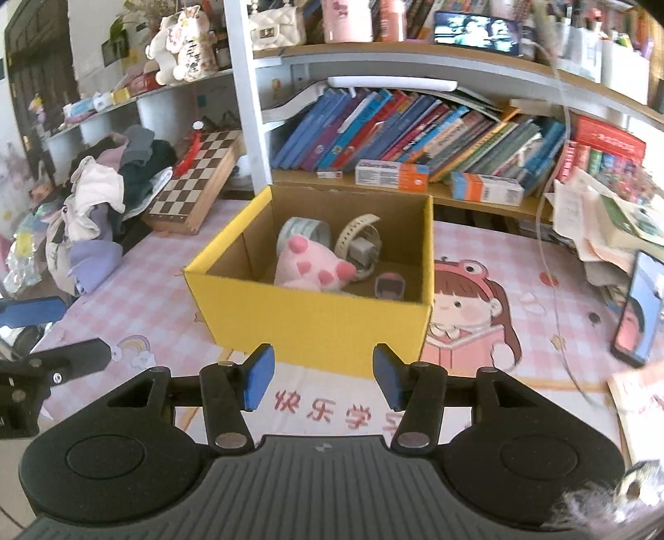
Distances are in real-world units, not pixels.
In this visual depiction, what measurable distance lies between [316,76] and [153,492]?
870 millimetres

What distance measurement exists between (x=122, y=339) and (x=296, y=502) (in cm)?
44.6

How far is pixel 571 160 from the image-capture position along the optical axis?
444 millimetres

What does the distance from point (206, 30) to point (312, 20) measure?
241 mm

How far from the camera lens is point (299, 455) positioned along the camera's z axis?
0.05m

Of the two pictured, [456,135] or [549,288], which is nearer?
[549,288]

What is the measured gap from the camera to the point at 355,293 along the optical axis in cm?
41.4

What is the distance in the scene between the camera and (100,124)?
82.6 centimetres

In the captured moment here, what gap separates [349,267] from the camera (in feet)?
1.13

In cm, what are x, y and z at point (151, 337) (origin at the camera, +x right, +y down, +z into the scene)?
(-23.6, 8.4, 37.6)

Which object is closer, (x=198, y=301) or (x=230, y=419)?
(x=230, y=419)

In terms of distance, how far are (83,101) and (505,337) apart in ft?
4.55

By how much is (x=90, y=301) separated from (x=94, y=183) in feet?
0.84

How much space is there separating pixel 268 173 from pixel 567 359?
63.9 cm

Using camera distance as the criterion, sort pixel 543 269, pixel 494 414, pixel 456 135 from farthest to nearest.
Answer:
pixel 456 135, pixel 543 269, pixel 494 414

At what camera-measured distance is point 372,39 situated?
414 millimetres

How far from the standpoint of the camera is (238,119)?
0.78 m

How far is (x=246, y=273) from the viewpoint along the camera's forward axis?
410 millimetres

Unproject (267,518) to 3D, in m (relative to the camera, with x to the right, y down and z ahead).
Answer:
(-0.008, 0.035, 0.035)

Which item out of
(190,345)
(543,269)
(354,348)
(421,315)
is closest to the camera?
(421,315)

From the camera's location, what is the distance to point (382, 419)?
0.28m

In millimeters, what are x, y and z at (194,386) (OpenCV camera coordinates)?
(-41, 35, 89)
